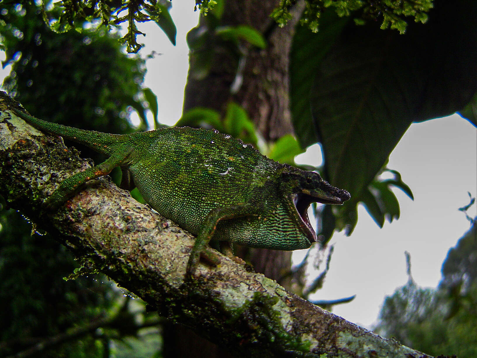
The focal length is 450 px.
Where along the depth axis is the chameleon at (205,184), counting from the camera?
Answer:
Maybe 150 millimeters.
